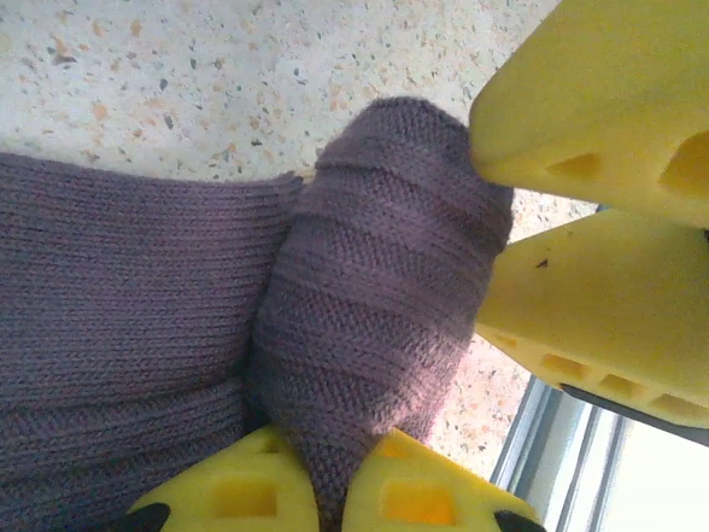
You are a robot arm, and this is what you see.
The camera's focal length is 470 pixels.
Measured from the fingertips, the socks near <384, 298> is 1.5 inches away.
